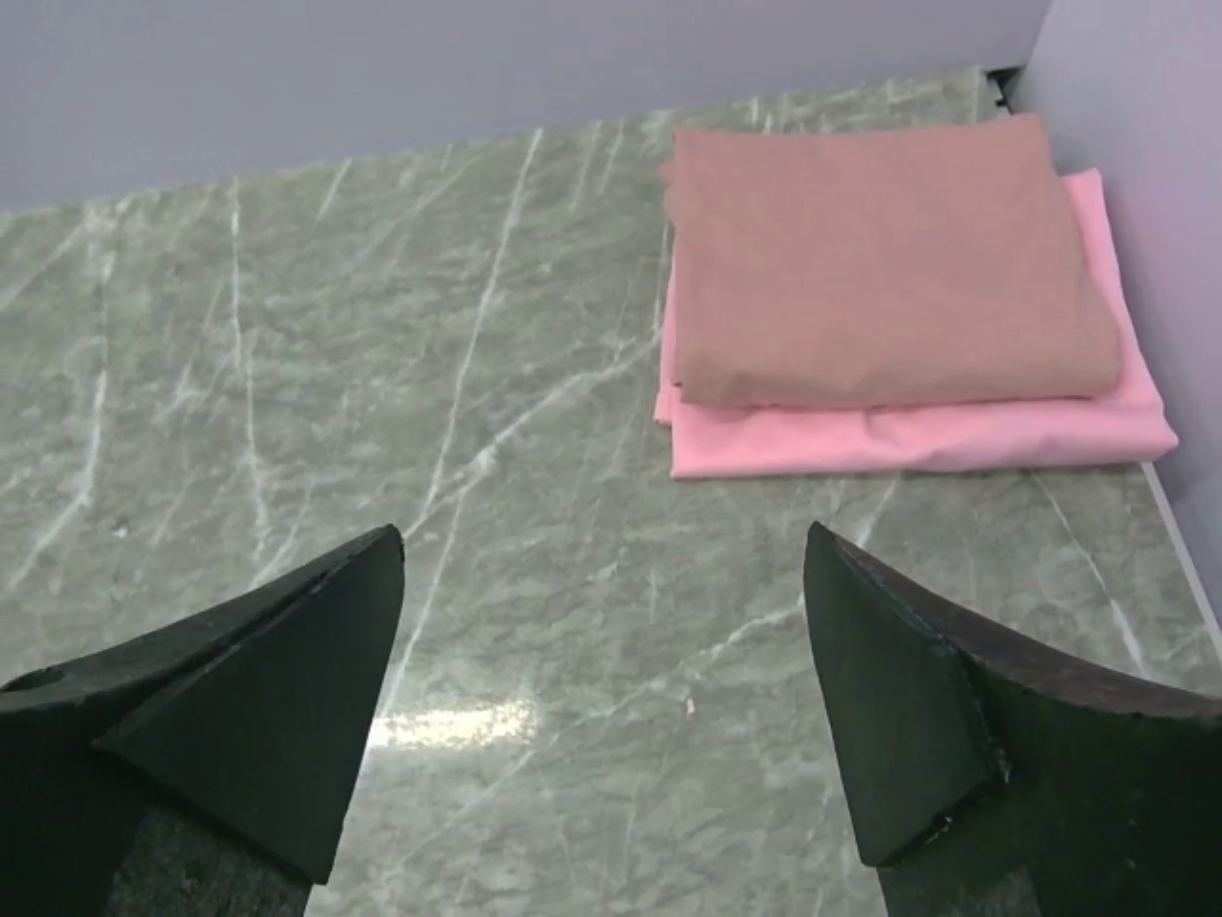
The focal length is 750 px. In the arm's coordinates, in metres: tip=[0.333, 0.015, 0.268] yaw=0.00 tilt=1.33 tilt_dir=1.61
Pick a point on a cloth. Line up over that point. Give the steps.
Cloth: pixel (875, 268)
Where the gripper would land: (688, 713)
Offset right in the picture ≈ 0.115 m
Offset up in the picture ≈ 0.229 m
Picture right, in the arm's axes = (cos(yaw), sin(yaw)) = (cos(0.00), sin(0.00)) = (1.000, 0.000)
Picture up, in the arm's axes = (-sin(yaw), cos(yaw)) = (0.000, 1.000)
Move = offset right × picture right + offset up × picture up = 0.115 × (1.000, 0.000) + 0.229 × (0.000, 1.000) = (0.115, 0.229) m
Target = tip + move = (0.333, 0.015) + (0.115, 0.229) = (0.448, 0.244) m
Distance to move = √(0.115² + 0.229²) = 0.256 m
Lined up already (within 0.02 m)? 0.256 ≥ 0.02, so no
